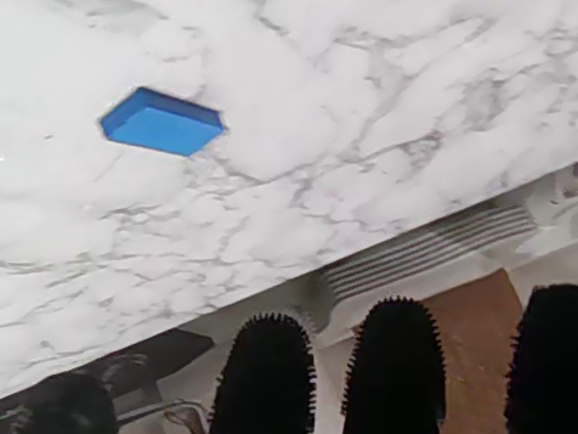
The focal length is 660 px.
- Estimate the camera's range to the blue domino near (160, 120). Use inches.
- Around 9.0 in
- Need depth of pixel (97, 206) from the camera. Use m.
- Around 0.286 m
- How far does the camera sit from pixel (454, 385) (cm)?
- Around 60.5 cm
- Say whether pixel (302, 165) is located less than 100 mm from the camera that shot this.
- No
